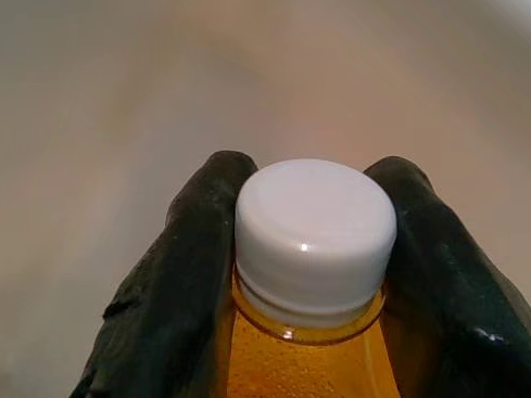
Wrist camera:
Edge to edge, the white cap at (316, 229) spans 2.5 centimeters.
The estimated distance from the orange juice bottle at (308, 369) to the white cap at (316, 229) is 2.6 centimeters.
